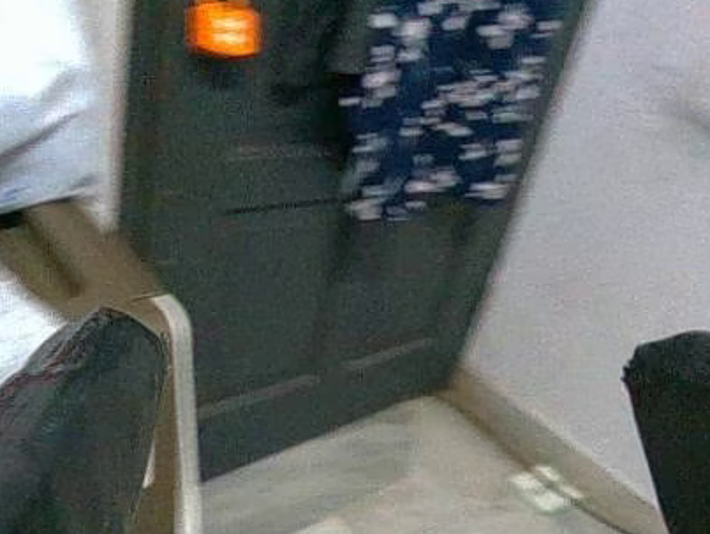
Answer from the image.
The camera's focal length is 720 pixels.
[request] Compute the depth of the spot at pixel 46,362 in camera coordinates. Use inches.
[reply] 3.1
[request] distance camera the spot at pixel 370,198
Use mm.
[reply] 949
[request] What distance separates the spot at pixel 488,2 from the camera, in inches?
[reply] 39.6
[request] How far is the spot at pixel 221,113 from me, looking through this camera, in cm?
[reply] 87.4
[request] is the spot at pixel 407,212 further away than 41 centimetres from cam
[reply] yes
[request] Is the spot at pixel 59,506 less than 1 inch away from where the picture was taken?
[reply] no
